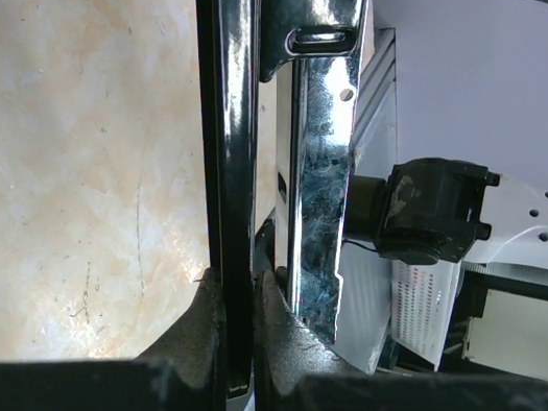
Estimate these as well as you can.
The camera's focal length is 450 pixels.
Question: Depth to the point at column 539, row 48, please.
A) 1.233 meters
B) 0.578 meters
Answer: B) 0.578 meters

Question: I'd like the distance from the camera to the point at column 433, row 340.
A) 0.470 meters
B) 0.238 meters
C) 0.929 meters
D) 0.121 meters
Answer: C) 0.929 meters

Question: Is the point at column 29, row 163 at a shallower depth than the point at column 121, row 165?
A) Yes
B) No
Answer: A) Yes

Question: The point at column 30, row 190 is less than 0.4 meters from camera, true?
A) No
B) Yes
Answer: B) Yes

